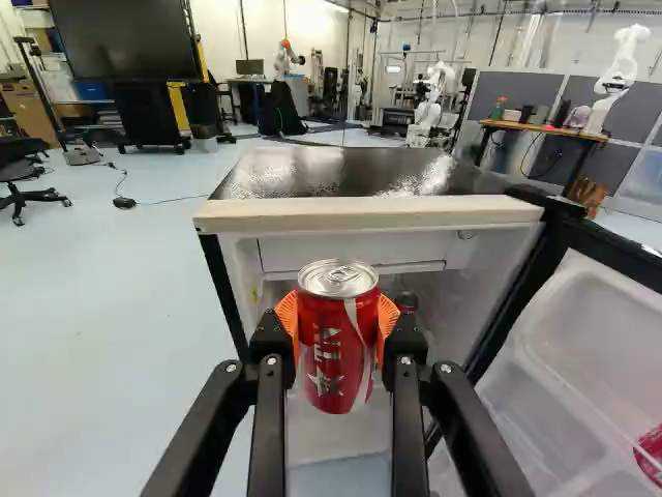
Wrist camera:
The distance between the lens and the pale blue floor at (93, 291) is 124 cm.
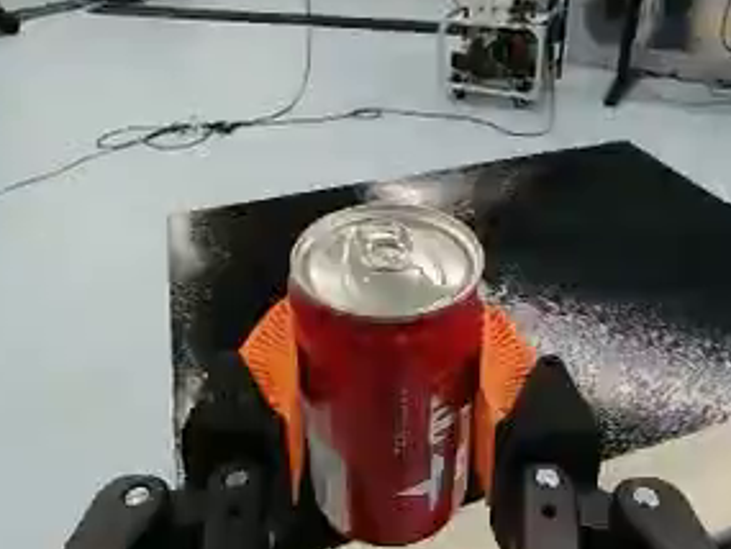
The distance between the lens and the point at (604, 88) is 317 cm.
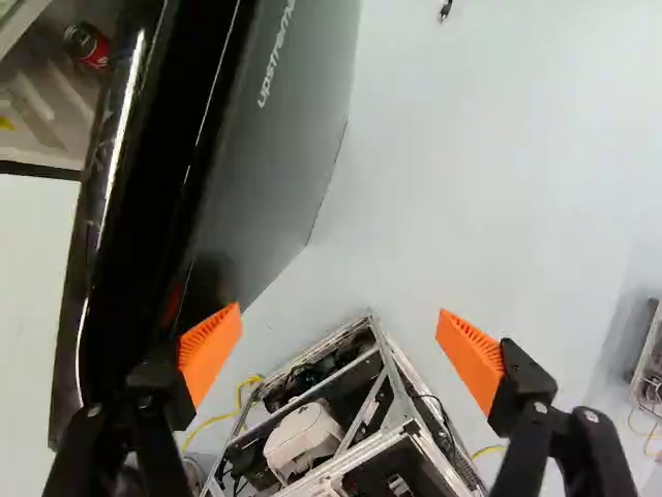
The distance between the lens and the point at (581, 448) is 9 cm.
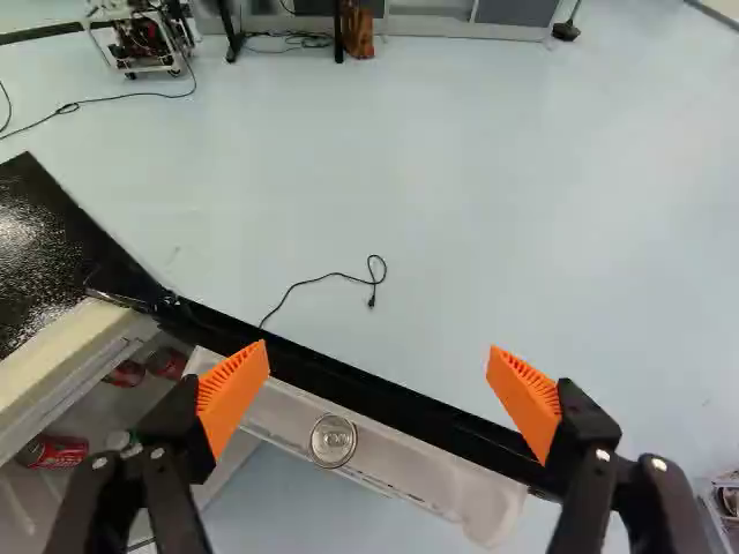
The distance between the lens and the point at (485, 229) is 150 cm.
